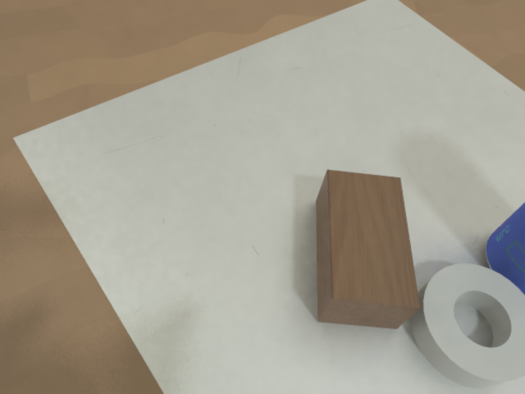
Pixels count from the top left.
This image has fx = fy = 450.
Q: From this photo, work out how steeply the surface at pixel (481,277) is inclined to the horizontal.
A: ~0°
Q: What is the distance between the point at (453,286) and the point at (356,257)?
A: ~6.3 centimetres
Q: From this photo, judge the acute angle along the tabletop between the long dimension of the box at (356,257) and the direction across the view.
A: ~87°
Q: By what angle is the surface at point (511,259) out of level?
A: ~90°
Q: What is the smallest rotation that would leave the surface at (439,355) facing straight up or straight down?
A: ~89°
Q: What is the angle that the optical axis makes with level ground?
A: ~55°
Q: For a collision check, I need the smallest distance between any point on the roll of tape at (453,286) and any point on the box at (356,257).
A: ~0.9 centimetres
